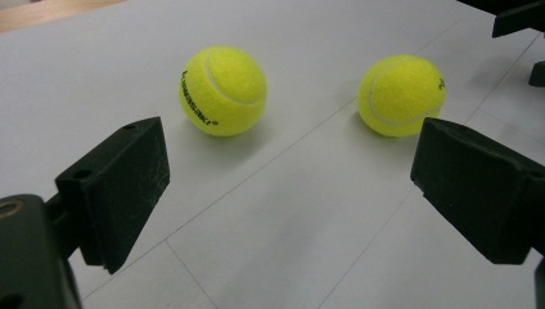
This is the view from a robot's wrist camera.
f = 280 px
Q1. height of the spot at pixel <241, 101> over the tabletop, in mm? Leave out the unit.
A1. 45

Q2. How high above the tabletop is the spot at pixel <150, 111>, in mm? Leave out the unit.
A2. 0

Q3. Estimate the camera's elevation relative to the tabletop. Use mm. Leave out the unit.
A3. 172

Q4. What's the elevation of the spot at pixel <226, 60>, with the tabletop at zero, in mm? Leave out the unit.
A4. 62

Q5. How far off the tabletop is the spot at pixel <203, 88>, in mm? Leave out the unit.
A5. 51

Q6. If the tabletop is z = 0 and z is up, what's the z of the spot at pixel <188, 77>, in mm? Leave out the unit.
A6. 51

